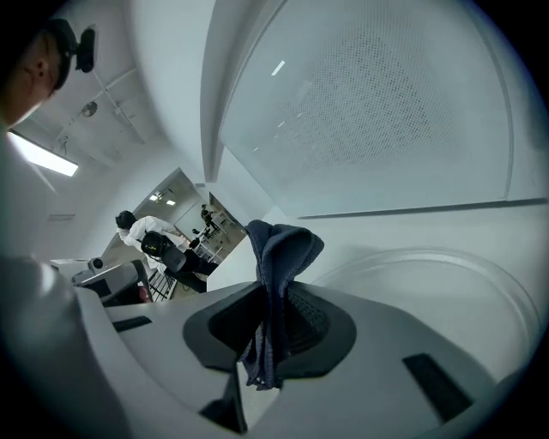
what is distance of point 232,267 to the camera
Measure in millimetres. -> 370 mm
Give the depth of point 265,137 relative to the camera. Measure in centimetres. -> 17.1 cm
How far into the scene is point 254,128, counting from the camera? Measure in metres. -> 0.167 m
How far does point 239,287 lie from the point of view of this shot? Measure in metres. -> 0.085 m
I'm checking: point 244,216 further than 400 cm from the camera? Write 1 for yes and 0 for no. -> 0
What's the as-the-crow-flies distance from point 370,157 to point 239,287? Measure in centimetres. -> 16.5 cm
